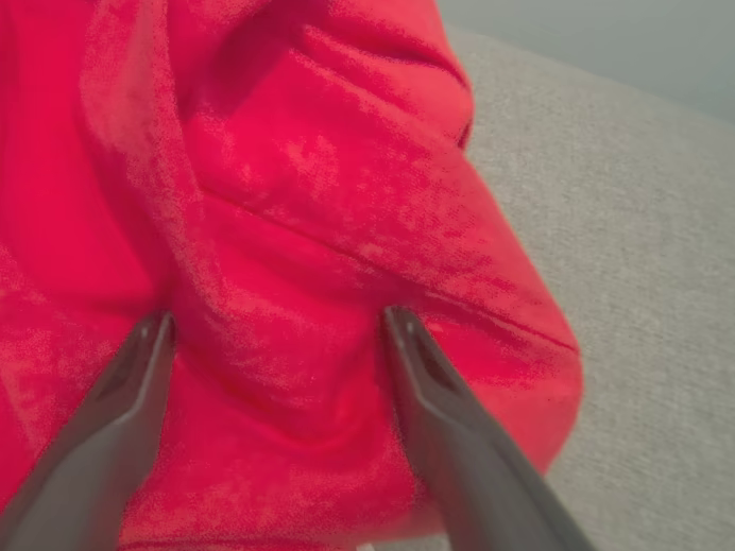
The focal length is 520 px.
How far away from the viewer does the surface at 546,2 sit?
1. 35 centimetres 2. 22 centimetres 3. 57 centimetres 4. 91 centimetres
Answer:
3
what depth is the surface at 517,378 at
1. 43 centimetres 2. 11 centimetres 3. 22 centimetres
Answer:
2
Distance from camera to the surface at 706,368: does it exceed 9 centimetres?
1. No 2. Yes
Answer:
2
